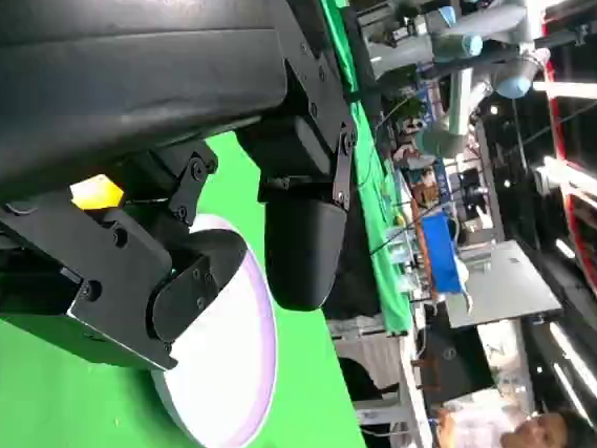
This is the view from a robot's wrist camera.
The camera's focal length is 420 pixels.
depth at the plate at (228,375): 0.4 metres
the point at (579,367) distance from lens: 4.7 metres
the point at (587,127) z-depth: 5.6 metres
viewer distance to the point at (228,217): 0.5 metres
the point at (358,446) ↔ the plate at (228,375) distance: 0.5 metres
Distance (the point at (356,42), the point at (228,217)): 1.0 metres
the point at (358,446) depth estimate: 0.7 metres
